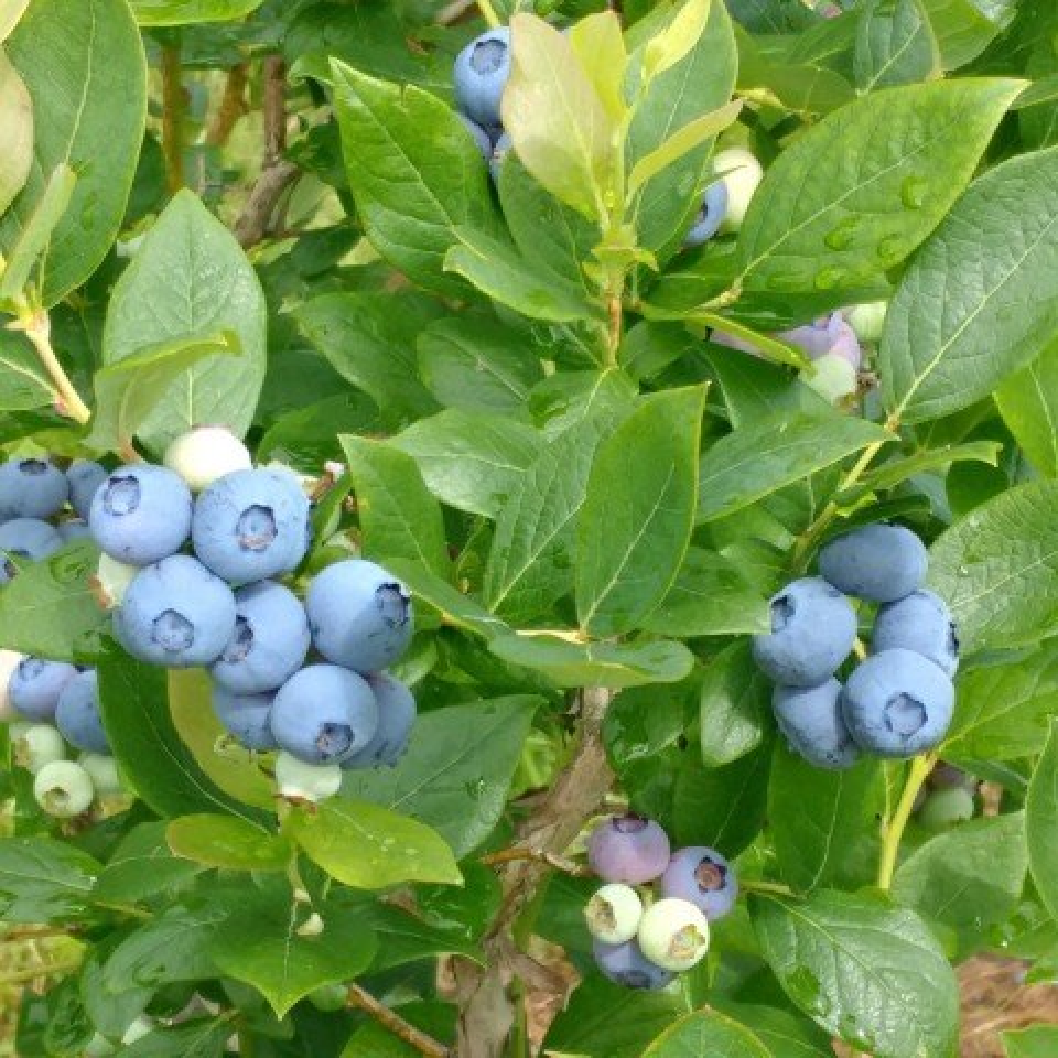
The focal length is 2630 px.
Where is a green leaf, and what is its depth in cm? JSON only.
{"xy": [867, 184], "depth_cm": 37.7}
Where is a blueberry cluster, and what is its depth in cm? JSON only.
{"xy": [252, 613], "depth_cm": 33.8}
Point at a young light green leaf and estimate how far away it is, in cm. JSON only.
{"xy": [558, 117], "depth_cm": 36.0}
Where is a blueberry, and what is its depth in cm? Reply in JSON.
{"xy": [177, 613], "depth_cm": 33.1}
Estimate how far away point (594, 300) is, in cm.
39.0
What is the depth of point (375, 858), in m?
0.349
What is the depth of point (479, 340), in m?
0.411
